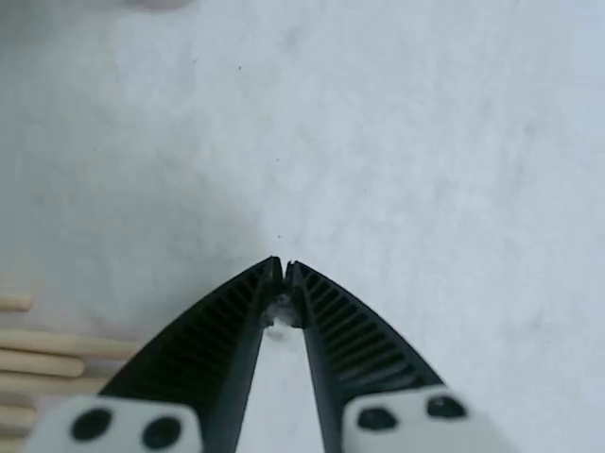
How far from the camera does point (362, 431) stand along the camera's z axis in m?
0.078

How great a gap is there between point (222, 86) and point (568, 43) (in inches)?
6.74

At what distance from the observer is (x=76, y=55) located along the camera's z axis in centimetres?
16.9

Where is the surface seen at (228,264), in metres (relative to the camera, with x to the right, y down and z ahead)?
(-0.029, 0.019, 0.179)

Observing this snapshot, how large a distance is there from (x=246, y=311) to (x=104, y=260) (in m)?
0.086

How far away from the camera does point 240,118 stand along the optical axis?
18.3 centimetres

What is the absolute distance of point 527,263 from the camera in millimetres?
202

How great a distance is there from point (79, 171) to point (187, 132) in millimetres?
44

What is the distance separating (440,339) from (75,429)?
0.508 feet

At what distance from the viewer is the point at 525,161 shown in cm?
20.4

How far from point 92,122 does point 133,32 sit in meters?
0.040

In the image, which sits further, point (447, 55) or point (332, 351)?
point (447, 55)

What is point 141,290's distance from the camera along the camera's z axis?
0.172 meters

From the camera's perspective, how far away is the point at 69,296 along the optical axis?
0.167m

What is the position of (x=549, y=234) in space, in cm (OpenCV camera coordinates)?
(12.0, 0.7, 20.6)

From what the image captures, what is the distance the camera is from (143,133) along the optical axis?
0.570 ft

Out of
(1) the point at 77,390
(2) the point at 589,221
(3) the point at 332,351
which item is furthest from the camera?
(2) the point at 589,221

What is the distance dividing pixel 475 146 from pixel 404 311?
8.3 cm

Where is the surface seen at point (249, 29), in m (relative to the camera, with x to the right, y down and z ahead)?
(-0.020, -0.080, 0.182)

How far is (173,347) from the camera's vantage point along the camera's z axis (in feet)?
0.321

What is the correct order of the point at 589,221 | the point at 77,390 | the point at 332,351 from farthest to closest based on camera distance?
the point at 589,221 → the point at 77,390 → the point at 332,351

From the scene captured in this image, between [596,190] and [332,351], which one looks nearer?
[332,351]
